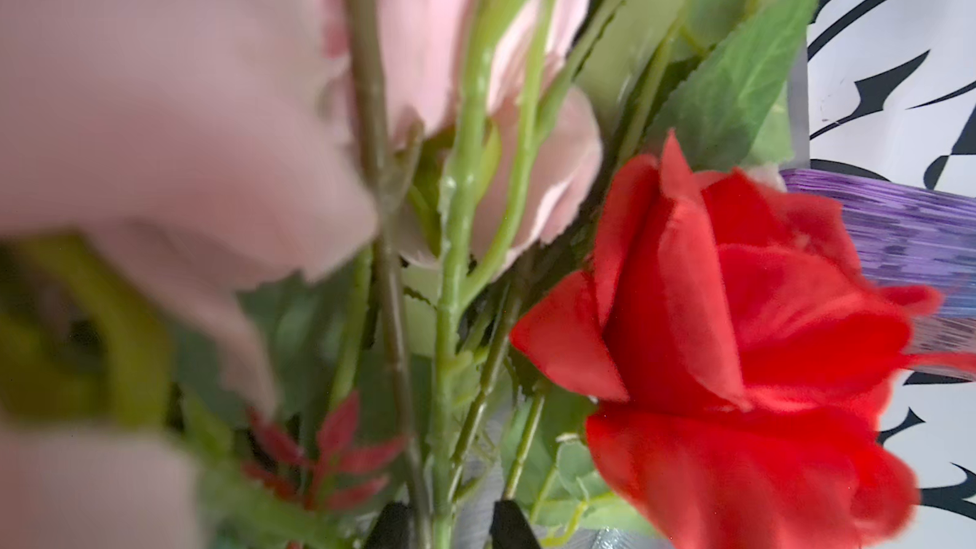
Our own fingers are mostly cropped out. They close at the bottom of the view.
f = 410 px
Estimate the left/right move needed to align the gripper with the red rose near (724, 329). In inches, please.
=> 2.0 inches right.
